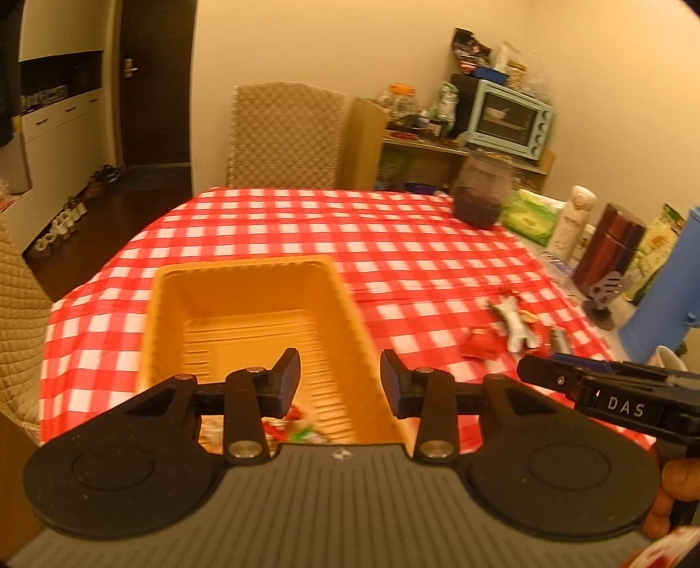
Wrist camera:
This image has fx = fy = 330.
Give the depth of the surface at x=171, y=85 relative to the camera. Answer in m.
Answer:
Roughly 2.258 meters from the viewpoint.
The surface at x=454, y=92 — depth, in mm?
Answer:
It's 1225 millimeters away.
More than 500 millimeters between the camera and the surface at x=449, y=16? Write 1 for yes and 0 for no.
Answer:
1
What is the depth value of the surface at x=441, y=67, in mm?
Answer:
Close to 1278 millimeters.
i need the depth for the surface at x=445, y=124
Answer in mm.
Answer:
About 1265 millimeters from the camera.
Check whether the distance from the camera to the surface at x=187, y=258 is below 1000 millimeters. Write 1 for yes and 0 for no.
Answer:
1
